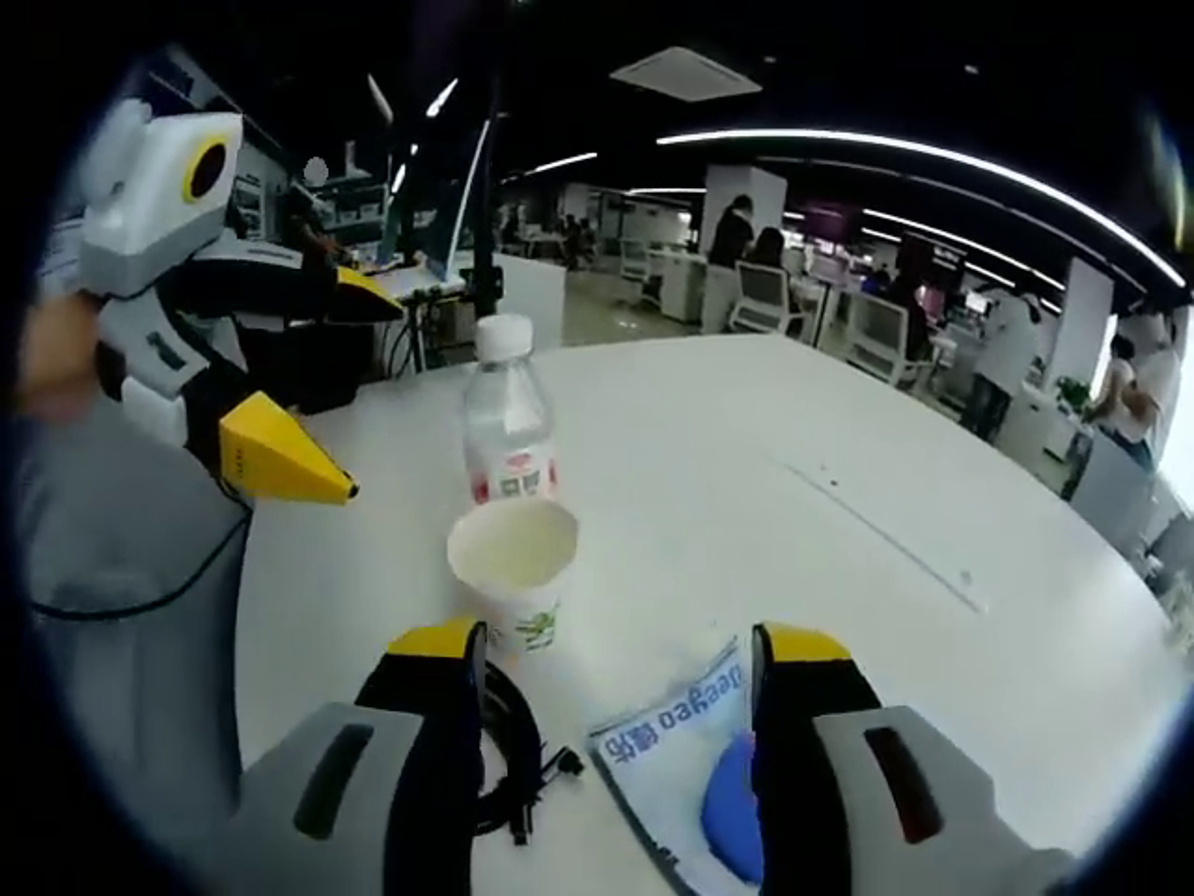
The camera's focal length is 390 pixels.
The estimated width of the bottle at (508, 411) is 5 centimeters.
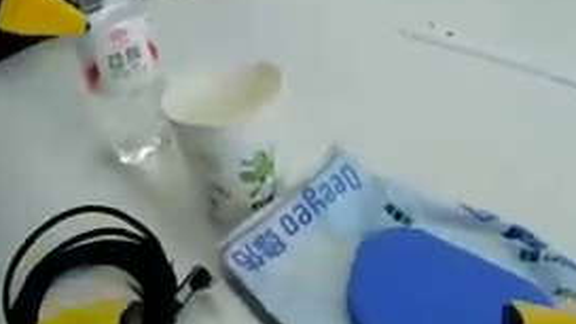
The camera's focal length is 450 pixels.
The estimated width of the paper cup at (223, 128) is 5 centimeters.
